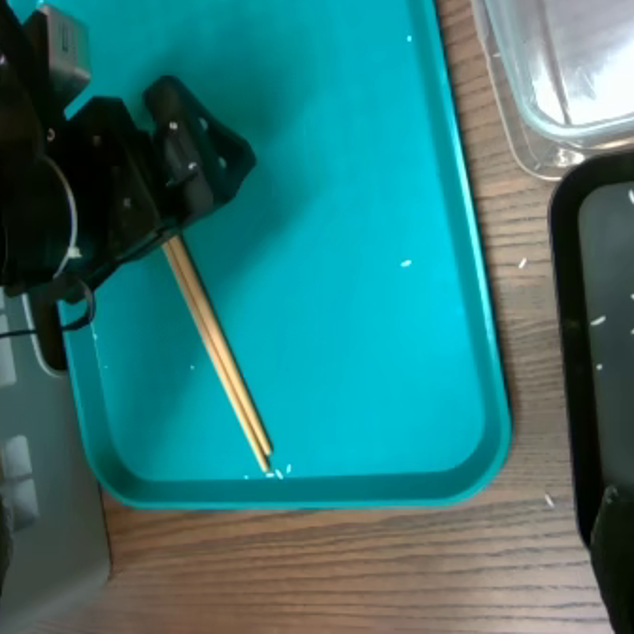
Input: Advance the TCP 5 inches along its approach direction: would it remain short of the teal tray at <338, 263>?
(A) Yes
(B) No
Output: A
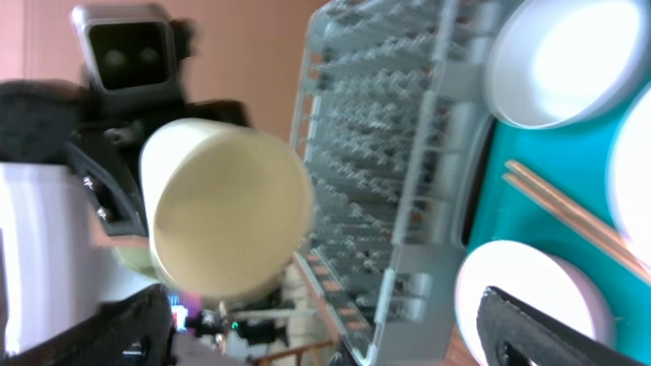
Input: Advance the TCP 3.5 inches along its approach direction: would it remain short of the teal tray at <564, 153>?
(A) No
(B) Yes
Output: B
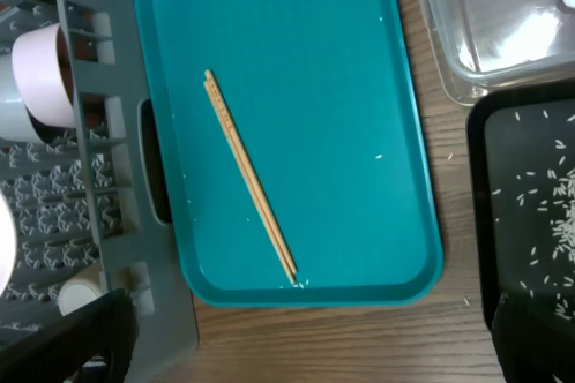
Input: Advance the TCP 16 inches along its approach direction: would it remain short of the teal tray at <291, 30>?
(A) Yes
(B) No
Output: B
